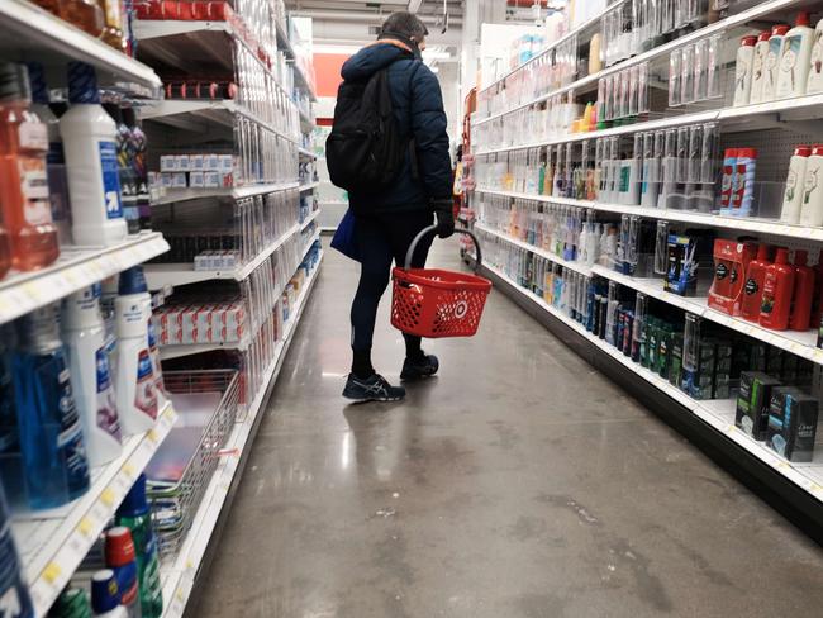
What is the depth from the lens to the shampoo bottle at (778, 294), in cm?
247.5
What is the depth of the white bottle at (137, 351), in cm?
131.9
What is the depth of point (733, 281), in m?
2.77
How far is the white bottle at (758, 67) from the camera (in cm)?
252.0
